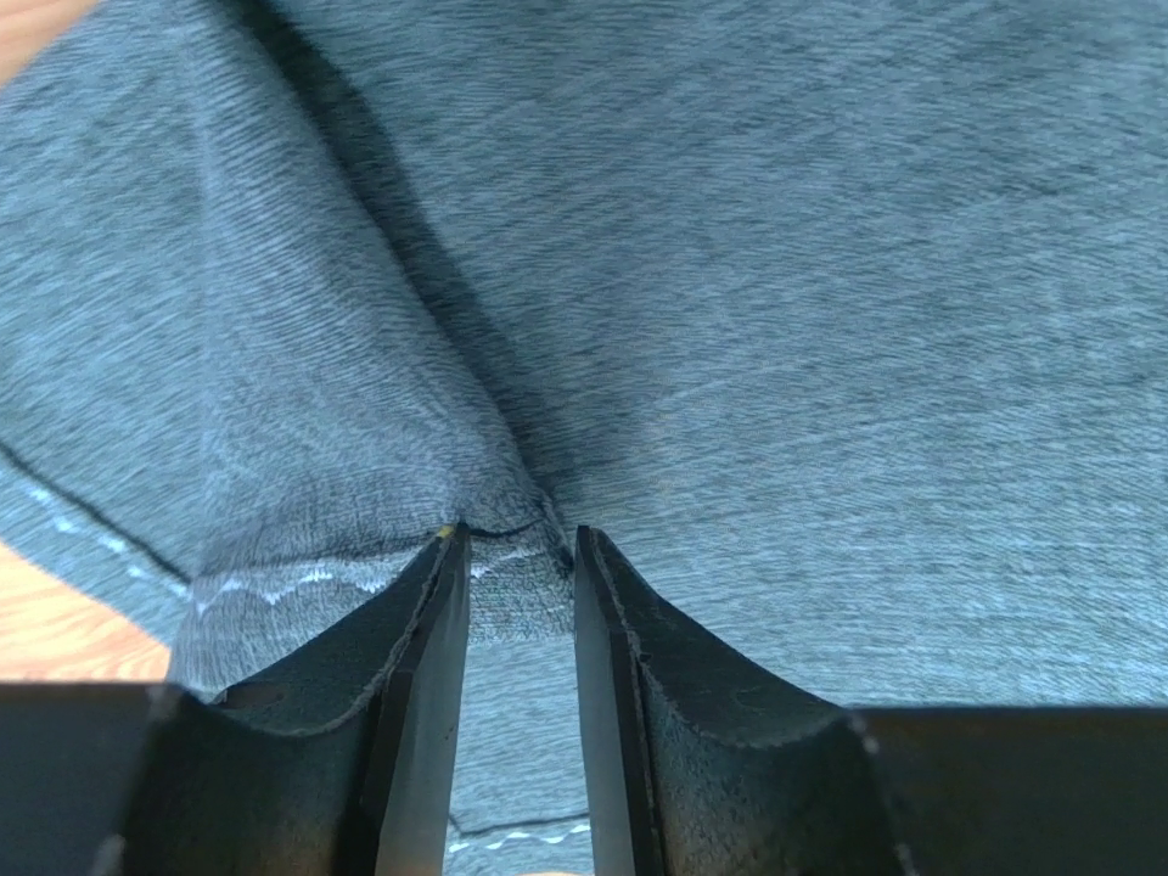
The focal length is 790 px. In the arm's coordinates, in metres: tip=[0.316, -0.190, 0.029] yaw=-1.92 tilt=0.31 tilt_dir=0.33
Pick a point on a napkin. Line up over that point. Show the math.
Napkin: pixel (869, 329)
Where the gripper would land: (536, 501)
Offset right in the picture ≈ 0.054 m
Offset up in the picture ≈ 0.045 m
Picture right, in the arm's axes = (cos(yaw), sin(yaw)) = (cos(-1.92), sin(-1.92)) = (-0.342, -0.940)
Picture up, in the arm's axes = (-sin(yaw), cos(yaw)) = (0.940, -0.342)
Move = offset right · picture right + offset up · picture up = 0.054 · (-0.342, -0.940) + 0.045 · (0.940, -0.342) = (0.024, -0.066) m
New position = tip + move = (0.316, -0.190) + (0.024, -0.066) = (0.340, -0.256) m
Distance to move = √(0.024² + (-0.066)²) = 0.070 m
Lined up before moving (within 0.02 m)? 0.070 ≥ 0.02, so no
